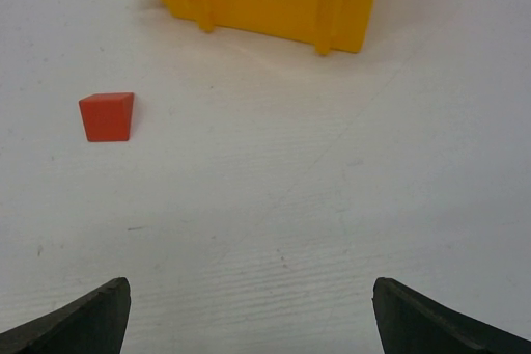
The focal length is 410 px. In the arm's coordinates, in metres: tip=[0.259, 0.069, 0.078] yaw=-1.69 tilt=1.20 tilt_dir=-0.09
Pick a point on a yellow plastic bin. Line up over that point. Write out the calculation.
Yellow plastic bin: at (324, 11)
Going straight down, the gripper lands at: (267, 312)
Gap right in the picture: about 0.040 m
Gap up in the picture: about 0.181 m
Picture right, in the arm's axes = (cos(yaw), sin(yaw)) = (cos(-1.69), sin(-1.69)) = (-0.119, -0.993)
Picture up, in the arm's axes = (-sin(yaw), cos(yaw)) = (0.993, -0.119)
Move = gap right * picture right + gap up * picture up = 0.040 * (-0.119, -0.993) + 0.181 * (0.993, -0.119) = (0.175, -0.061) m
Target = tip + move = (0.259, 0.069) + (0.175, -0.061) = (0.434, 0.008) m
Distance to move = sqrt(0.175^2 + (-0.061)^2) = 0.185 m
Already lined up (within 0.02 m)? 0.185 >= 0.02, so no
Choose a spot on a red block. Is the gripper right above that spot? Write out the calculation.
Red block: at (105, 111)
Going straight down, the gripper lands at: (267, 312)
Gap right in the picture: about -0.107 m
Gap up in the picture: about 0.132 m
Picture right, in the arm's axes = (cos(yaw), sin(yaw)) = (cos(-1.69), sin(-1.69)) = (-0.119, -0.993)
Picture up, in the arm's axes = (-sin(yaw), cos(yaw)) = (0.993, -0.119)
Move = gap right * picture right + gap up * picture up = -0.107 * (-0.119, -0.993) + 0.132 * (0.993, -0.119) = (0.144, 0.091) m
Target = tip + move = (0.259, 0.069) + (0.144, 0.091) = (0.403, 0.160) m
Distance to move = sqrt(0.144^2 + 0.091^2) = 0.170 m
Lined up (within 0.02 m)? 0.170 >= 0.02, so no
